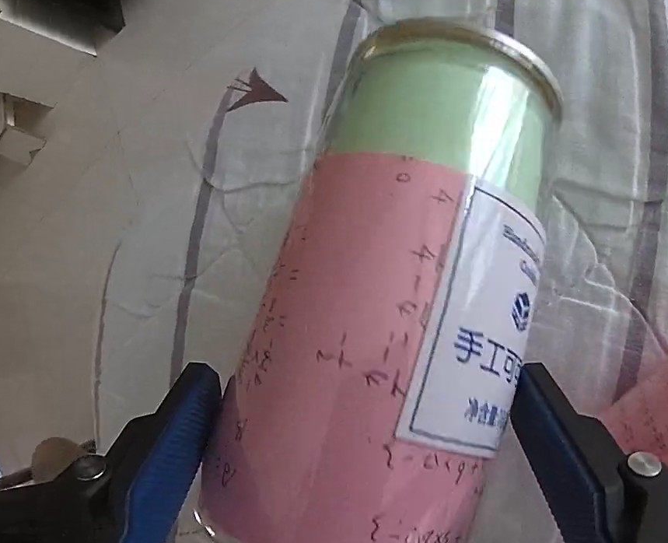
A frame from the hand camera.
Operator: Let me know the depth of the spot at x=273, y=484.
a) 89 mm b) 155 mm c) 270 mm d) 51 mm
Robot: a
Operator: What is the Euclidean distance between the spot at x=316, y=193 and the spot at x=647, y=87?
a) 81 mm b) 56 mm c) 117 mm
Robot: c
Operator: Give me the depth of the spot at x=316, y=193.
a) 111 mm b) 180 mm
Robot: a
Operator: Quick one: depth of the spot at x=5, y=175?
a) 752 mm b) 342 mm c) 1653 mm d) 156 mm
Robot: c
